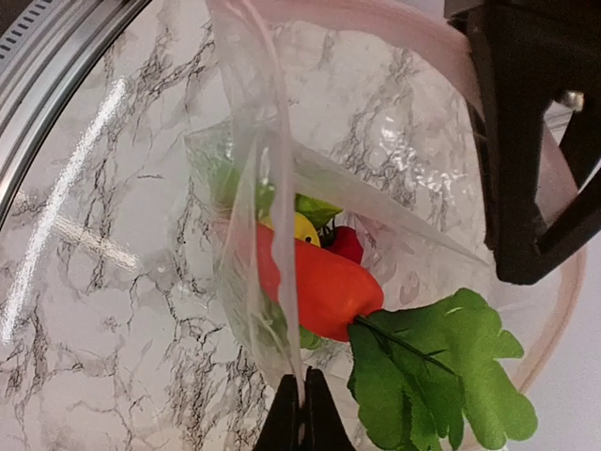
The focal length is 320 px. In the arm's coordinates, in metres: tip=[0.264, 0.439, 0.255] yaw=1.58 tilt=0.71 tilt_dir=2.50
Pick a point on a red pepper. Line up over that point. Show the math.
Red pepper: pixel (336, 290)
Where the gripper would land: (183, 295)
Offset right in the picture: about 0.044 m
Offset up in the picture: about 0.024 m
Picture right, in the arm's axes = (cos(yaw), sin(yaw)) = (cos(1.58), sin(1.58)) = (-0.009, 1.000)
Picture up, in the arm's axes = (-sin(yaw), cos(yaw)) = (-1.000, -0.009)
Move = offset right * picture right + offset up * picture up = 0.044 * (-0.009, 1.000) + 0.024 * (-1.000, -0.009) = (-0.024, 0.044) m
Target = tip + move = (0.264, 0.439) + (-0.024, 0.044) = (0.240, 0.483) m
Distance to move = sqrt((-0.024)^2 + 0.044^2) = 0.050 m
Lined up before the move (within 0.02 m)? 0.050 >= 0.02, so no
